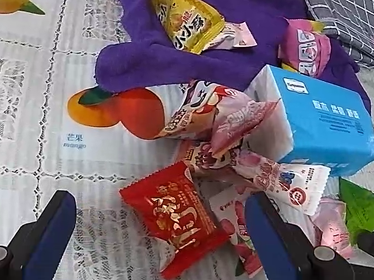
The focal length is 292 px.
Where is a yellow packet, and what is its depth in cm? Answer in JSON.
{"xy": [185, 18], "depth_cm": 27.2}
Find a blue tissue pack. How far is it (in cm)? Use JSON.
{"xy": [322, 117], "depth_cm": 23.6}
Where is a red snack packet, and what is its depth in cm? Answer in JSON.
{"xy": [176, 222], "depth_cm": 18.6}
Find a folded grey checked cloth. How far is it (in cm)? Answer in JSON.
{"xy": [346, 4], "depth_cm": 47.6}
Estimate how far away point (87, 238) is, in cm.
17.9
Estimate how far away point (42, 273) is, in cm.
7.5
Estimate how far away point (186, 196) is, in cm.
19.7
